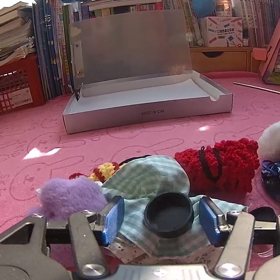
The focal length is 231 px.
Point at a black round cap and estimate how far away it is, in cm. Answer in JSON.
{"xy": [168, 216], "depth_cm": 14.5}
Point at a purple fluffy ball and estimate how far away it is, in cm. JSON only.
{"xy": [70, 198], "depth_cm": 15.8}
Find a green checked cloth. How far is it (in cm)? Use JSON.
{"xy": [150, 176], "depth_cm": 17.5}
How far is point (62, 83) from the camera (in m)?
0.57
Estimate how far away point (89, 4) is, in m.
0.52
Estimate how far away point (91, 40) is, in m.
0.54
